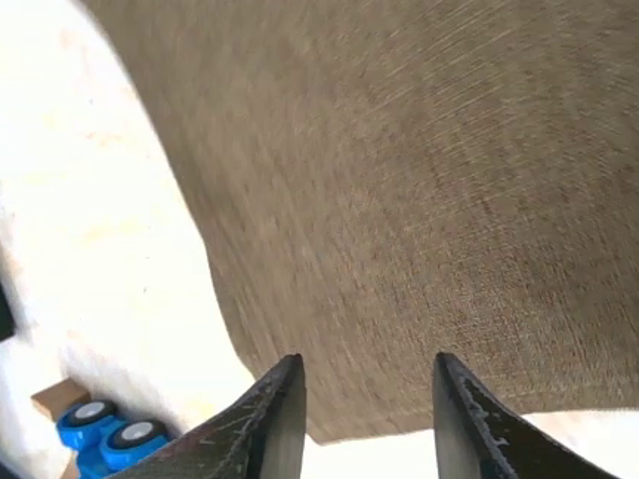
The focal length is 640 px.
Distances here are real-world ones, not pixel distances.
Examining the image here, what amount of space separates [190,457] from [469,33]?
120 millimetres

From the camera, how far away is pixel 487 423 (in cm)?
9.6

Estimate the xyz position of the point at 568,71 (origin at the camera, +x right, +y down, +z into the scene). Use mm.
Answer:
(57, -38, 143)

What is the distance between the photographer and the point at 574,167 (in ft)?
0.485

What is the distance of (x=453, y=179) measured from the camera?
17.2 cm

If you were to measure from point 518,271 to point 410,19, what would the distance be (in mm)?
71

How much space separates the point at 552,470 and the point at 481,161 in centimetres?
10.2

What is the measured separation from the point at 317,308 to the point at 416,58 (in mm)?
96

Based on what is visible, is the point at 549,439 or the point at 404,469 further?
the point at 404,469

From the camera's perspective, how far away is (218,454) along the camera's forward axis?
3.40 inches

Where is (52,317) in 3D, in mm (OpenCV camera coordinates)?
(-156, 47, 393)

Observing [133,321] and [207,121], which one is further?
[133,321]

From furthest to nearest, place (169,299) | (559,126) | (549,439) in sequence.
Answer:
(169,299) → (559,126) → (549,439)

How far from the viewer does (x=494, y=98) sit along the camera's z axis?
15.7 cm

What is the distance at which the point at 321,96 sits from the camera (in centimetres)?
19.6

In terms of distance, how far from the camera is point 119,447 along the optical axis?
0.325 m

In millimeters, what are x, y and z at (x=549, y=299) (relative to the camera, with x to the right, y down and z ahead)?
(61, 16, 163)

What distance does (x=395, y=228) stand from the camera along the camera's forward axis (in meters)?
0.192

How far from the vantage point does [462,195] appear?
17.2 cm

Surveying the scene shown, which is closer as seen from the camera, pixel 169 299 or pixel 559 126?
pixel 559 126

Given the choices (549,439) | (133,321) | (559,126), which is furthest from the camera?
(133,321)

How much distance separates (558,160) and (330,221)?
8.0cm

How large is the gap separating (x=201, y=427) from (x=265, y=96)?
0.135m
